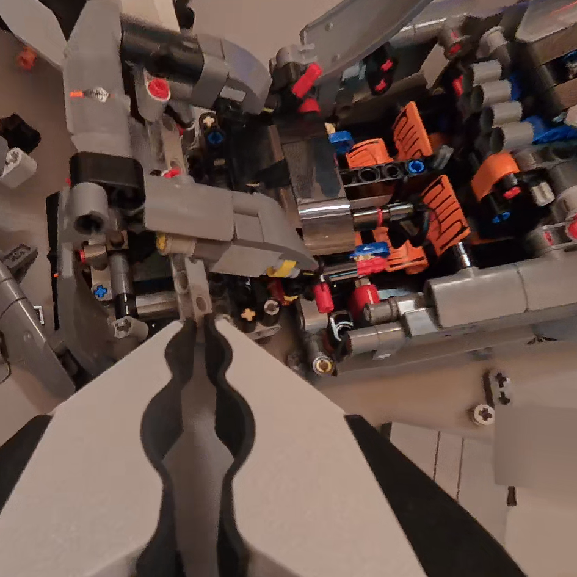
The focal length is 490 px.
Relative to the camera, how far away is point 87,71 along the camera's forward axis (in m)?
0.129

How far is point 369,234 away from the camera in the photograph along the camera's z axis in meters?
0.185

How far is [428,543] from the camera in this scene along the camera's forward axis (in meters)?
0.071

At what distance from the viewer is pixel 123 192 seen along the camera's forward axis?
11.8 cm

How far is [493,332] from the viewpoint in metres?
0.173

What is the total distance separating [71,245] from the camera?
4.77 inches

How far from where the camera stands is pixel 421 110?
0.200 m

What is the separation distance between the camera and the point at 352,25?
0.614 ft

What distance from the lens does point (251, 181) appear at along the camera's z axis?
0.567ft
